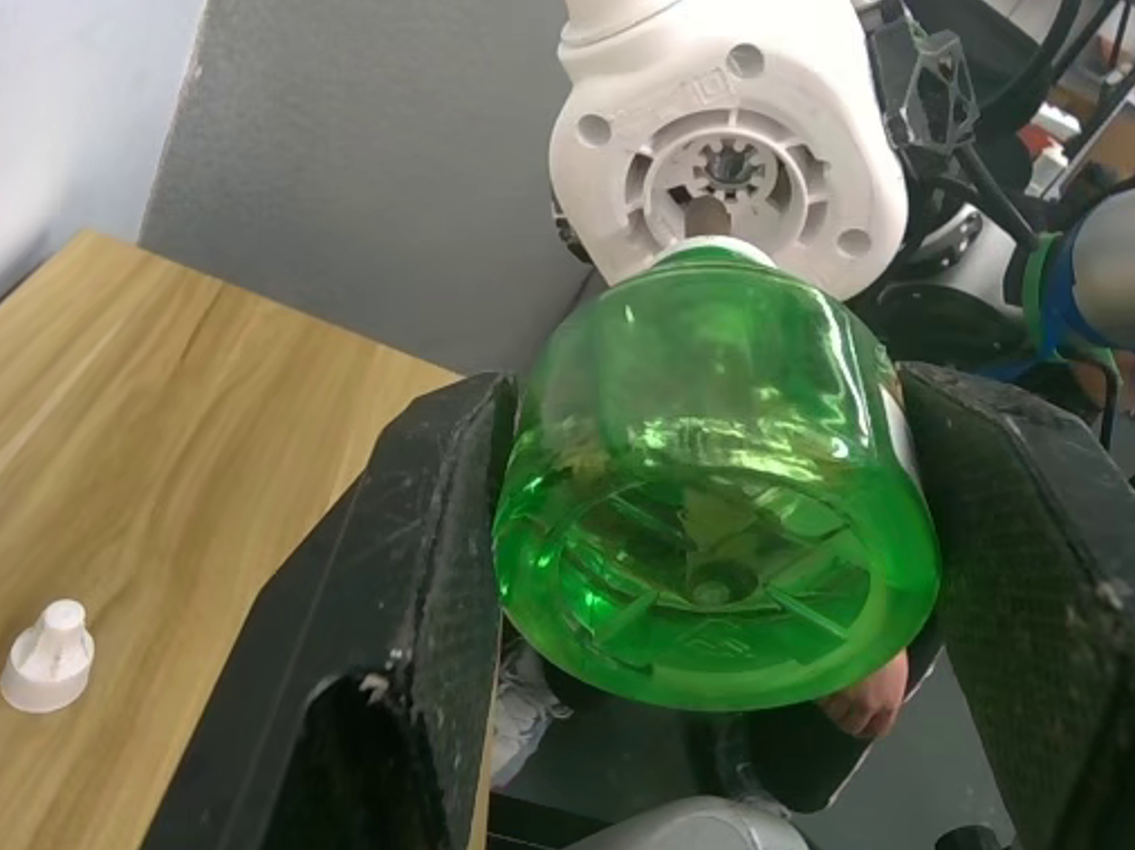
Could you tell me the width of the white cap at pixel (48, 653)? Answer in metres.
0.026 meters
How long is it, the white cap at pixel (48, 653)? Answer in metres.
0.042 meters
